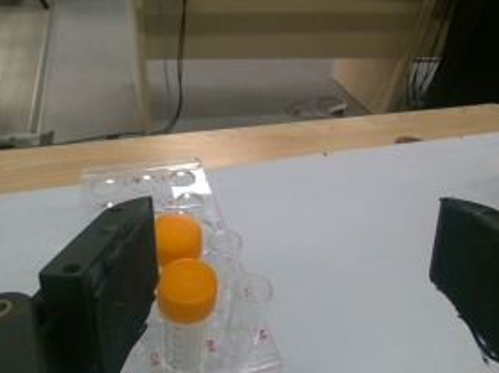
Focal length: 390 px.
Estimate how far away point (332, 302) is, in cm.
28.1
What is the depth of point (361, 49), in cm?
162.5
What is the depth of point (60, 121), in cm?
166.5
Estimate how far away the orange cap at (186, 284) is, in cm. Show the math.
Actual size ≈ 2.2 cm
Edge pixels: (186, 259), (186, 323)
Size in the image = 323 − 259 = 64 px
Depth = focal length × actual size ÷ size in the image = 390 × 2.2 ÷ 64 = 13.4 cm
